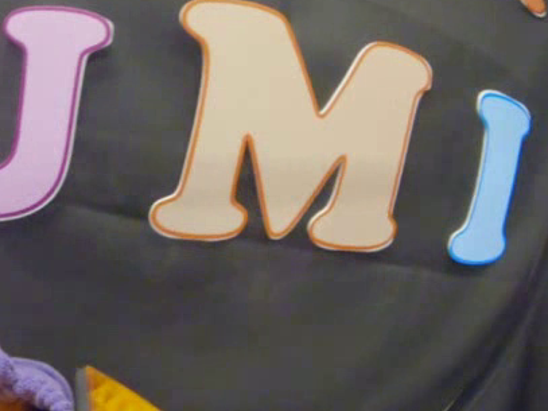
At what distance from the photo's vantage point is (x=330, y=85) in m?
0.527

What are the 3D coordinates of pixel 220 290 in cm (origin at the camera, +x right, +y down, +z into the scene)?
(-6.5, 12.2, 54.4)

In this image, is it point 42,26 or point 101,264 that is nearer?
point 42,26

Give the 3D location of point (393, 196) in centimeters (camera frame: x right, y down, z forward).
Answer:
(17.8, -1.3, 61.0)

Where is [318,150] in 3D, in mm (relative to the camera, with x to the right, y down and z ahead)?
(59, -75, 539)

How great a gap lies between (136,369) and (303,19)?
550 millimetres

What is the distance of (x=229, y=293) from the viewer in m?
0.550

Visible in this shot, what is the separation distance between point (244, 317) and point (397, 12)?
1.722 feet

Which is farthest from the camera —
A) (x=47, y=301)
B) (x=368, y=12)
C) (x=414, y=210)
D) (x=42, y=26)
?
(x=414, y=210)

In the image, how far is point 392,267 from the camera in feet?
2.109

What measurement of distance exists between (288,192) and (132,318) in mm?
263

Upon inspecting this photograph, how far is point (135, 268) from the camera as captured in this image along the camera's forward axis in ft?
1.628

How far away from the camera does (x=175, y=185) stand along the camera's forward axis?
488 millimetres

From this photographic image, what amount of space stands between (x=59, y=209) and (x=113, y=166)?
3.44 inches

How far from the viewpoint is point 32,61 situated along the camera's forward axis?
402 mm

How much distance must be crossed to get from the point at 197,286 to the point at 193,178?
155mm

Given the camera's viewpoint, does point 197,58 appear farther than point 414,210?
No

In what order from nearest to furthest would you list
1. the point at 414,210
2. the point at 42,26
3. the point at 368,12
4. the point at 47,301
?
the point at 42,26
the point at 47,301
the point at 368,12
the point at 414,210

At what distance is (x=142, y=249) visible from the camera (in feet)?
1.625

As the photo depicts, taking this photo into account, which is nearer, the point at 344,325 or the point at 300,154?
the point at 300,154

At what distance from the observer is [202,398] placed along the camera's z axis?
55.9 centimetres

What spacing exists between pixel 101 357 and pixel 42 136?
12.95 inches

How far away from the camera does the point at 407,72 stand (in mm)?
565
